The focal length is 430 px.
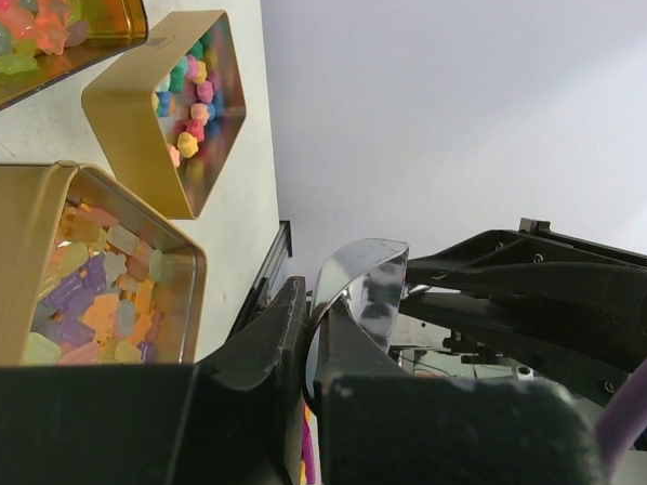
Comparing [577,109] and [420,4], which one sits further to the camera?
[577,109]

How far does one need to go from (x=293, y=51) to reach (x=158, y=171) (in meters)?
0.550

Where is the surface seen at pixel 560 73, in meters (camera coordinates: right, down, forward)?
(0.420, -0.299, 0.739)

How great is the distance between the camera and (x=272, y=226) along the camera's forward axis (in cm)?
83.2

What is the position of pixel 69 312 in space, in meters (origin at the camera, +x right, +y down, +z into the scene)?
(-0.160, 0.044, 0.267)

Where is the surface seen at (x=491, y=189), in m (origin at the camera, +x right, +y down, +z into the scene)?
(0.343, -0.107, 0.861)

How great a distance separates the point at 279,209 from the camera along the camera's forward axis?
3.078ft

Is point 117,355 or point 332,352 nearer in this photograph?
point 332,352

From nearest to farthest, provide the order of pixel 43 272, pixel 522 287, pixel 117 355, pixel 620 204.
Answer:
pixel 43 272
pixel 522 287
pixel 117 355
pixel 620 204

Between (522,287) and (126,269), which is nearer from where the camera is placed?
(522,287)

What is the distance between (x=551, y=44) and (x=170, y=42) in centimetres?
66.4

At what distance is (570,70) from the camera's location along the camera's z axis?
0.735 metres

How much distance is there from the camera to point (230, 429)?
0.046m

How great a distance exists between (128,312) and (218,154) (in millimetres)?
190

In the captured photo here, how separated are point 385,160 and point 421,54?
0.205 m

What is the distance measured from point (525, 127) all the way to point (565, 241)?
0.631m

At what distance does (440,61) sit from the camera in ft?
2.473

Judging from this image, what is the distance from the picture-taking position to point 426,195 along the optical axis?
884 mm

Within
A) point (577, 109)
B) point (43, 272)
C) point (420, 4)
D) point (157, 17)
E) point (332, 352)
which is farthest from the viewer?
point (577, 109)

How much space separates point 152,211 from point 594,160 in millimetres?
840

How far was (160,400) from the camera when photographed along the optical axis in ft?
0.104

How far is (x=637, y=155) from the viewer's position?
31.20 inches

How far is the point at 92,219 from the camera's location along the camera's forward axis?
0.914 feet
